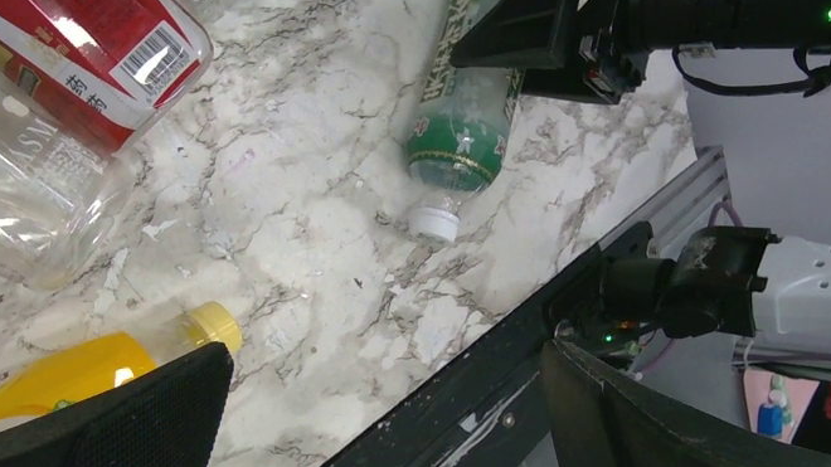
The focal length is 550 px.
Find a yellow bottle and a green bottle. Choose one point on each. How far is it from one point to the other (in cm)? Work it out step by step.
Yellow bottle: at (88, 369), depth ~ 22.6 cm
Green bottle: at (455, 146), depth ~ 34.0 cm
Offset across the image ~ 20.3 cm
Depth offset = 34.0 - 22.6 = 11.4 cm
Distance = sqrt(offset across the image**2 + depth offset**2) = sqrt(20.3**2 + 11.4**2) = 23.3 cm
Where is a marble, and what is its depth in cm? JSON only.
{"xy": [258, 230], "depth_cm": 31.7}
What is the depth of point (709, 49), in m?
0.288
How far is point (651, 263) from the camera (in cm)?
50.3
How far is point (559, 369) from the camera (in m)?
0.134
